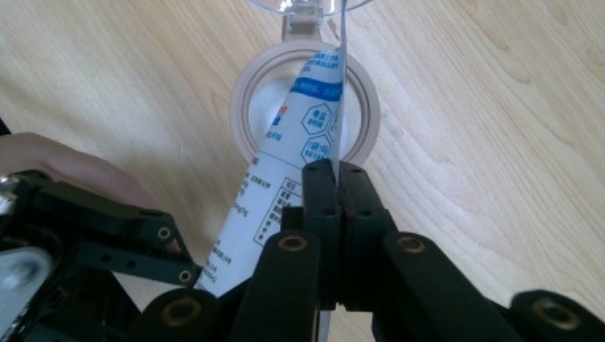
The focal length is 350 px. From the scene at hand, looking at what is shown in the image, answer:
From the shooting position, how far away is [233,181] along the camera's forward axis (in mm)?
268

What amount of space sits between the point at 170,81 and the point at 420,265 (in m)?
0.25

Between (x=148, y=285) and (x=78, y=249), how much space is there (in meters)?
0.14

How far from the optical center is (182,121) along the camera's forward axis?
26.5 centimetres

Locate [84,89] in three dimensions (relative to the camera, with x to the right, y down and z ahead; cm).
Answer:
(-16.5, -6.2, 26.0)

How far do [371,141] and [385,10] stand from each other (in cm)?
15.5

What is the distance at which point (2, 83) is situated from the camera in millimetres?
256

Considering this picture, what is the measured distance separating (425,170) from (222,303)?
0.25 m

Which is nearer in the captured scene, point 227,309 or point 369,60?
point 227,309

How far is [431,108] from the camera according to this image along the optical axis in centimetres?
28.3

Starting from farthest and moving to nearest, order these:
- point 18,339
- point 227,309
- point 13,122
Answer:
1. point 13,122
2. point 18,339
3. point 227,309

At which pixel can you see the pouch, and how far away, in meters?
(284, 170), 0.143 meters

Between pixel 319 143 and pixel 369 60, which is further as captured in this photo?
pixel 369 60

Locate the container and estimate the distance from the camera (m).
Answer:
(239,98), 0.178 m

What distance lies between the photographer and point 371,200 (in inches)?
3.49

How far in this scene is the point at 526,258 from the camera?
0.29 metres

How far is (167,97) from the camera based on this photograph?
0.27 m

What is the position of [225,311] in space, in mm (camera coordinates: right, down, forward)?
(-14, 26, 63)

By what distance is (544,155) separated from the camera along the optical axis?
11.43 inches
